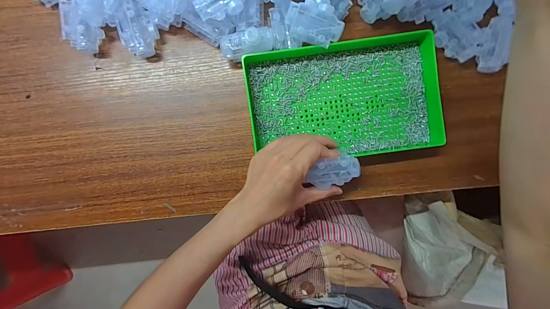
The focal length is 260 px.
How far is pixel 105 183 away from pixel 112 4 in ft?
0.770

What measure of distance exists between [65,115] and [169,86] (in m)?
0.151

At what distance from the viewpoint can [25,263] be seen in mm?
858

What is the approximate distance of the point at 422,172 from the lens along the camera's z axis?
0.364m

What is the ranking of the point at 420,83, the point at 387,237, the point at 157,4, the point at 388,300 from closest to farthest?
1. the point at 157,4
2. the point at 420,83
3. the point at 388,300
4. the point at 387,237

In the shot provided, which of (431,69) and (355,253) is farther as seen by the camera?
(355,253)

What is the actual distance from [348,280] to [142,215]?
336 millimetres

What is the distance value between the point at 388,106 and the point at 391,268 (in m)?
0.290

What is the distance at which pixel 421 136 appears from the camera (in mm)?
350

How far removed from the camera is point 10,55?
354 millimetres

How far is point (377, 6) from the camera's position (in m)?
0.333

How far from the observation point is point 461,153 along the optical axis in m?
0.356

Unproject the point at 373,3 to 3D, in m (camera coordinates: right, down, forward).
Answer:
(0.129, -0.197, 0.334)

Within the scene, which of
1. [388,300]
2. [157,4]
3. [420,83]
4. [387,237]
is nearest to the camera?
[157,4]

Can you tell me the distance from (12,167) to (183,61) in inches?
11.06

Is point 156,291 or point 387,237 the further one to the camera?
point 387,237

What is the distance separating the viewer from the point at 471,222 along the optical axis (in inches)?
18.86

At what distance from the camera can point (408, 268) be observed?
60.3 cm

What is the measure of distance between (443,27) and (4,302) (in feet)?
4.425

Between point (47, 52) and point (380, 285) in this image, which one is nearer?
point (47, 52)

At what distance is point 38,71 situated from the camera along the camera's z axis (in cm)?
35.5

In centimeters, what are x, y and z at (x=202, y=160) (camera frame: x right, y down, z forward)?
(-10.3, 0.8, 36.4)

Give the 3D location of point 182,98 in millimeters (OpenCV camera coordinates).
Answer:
(-131, -79, 359)
